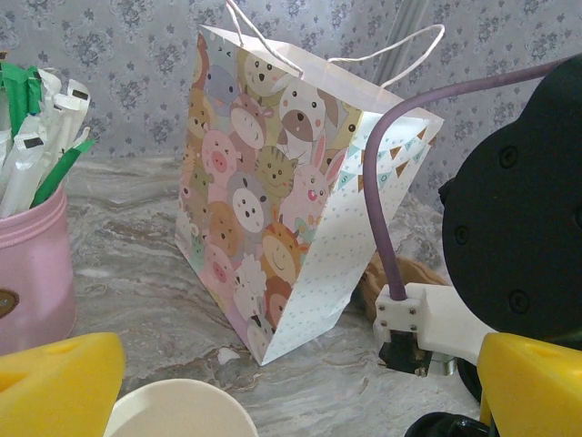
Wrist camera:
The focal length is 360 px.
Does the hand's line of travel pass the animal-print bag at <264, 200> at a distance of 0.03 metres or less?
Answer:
no
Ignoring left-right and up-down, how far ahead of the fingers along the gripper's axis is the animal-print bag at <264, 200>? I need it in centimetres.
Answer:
22.5 centimetres
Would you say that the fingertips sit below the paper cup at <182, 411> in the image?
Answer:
no
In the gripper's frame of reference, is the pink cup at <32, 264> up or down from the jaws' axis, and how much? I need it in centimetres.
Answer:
down by 6.8 centimetres
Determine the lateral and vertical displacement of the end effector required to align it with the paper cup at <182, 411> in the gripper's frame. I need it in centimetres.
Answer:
left by 6.9 centimetres / down by 12.0 centimetres
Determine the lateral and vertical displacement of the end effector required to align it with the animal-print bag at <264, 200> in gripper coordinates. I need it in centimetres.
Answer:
left by 3.2 centimetres / down by 5.1 centimetres
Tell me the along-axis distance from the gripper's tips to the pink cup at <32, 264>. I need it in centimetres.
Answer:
14.5 centimetres
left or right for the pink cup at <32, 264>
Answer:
left
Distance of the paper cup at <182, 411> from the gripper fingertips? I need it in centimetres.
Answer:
15.5 centimetres
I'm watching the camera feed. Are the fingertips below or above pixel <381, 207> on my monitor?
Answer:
below
